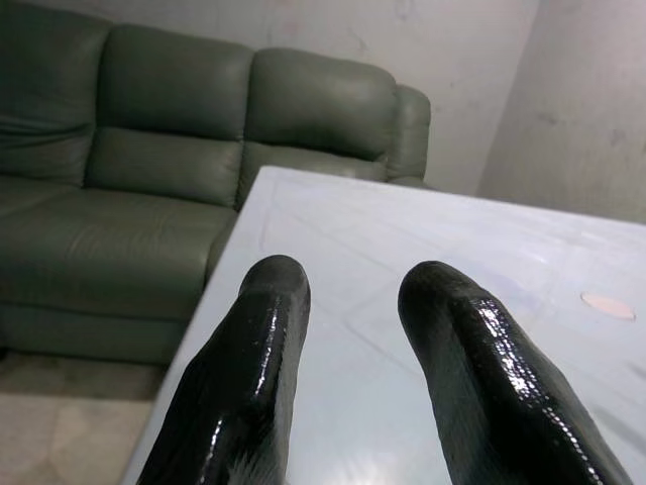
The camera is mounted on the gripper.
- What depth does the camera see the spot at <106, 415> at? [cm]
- 92.2 cm.
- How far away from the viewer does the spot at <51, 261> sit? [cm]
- 84.6 cm.
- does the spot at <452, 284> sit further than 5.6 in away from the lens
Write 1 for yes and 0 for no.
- 0
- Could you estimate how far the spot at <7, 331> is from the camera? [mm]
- 942 mm.
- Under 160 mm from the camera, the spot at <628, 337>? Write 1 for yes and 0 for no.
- 0
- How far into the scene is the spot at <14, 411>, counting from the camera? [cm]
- 89.5 cm.
